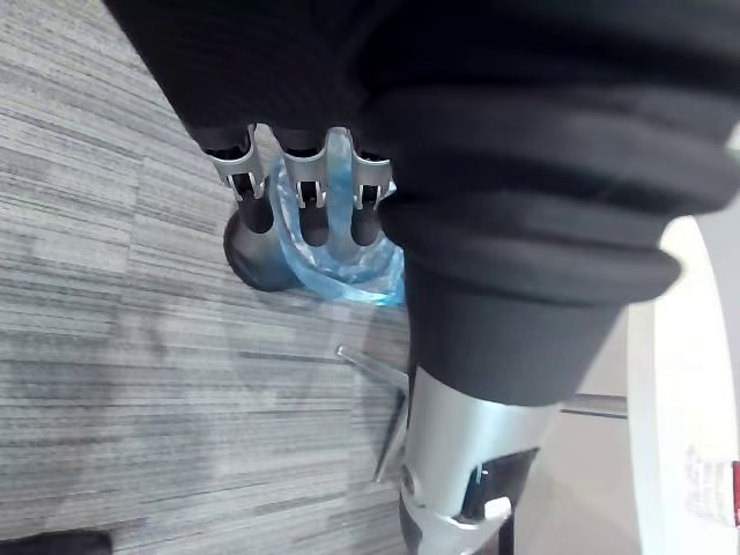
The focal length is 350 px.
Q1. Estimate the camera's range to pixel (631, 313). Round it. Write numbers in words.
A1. thirty-two centimetres

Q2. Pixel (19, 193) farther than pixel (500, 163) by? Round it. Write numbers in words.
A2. thirty-nine centimetres

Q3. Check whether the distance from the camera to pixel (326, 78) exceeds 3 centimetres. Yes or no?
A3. yes

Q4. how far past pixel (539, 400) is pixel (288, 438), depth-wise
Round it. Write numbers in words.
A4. fifty-nine centimetres

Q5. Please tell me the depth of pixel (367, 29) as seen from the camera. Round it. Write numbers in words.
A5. five centimetres

